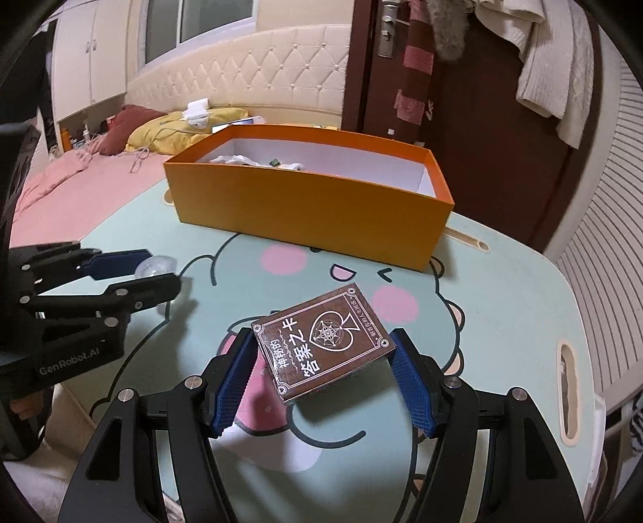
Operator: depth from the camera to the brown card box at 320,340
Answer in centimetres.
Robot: 10.3 centimetres
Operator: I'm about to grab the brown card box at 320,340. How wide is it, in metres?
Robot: 0.053 metres
